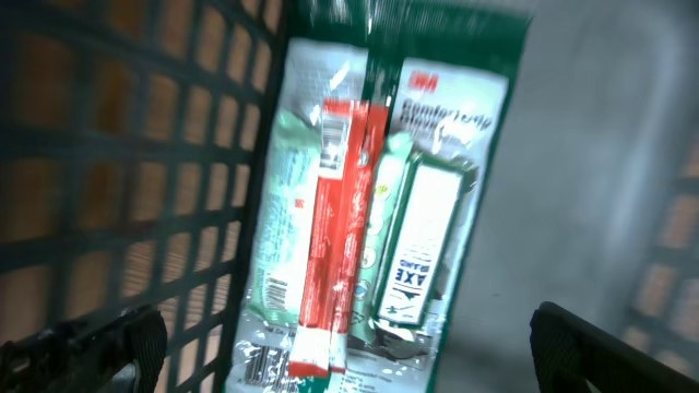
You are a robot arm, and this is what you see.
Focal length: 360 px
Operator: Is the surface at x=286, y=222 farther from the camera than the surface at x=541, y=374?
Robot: yes
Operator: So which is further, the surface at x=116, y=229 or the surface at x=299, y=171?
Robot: the surface at x=299, y=171
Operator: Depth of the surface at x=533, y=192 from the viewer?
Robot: 21 cm
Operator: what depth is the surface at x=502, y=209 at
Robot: 21 cm
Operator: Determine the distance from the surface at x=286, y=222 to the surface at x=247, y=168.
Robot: 5 cm
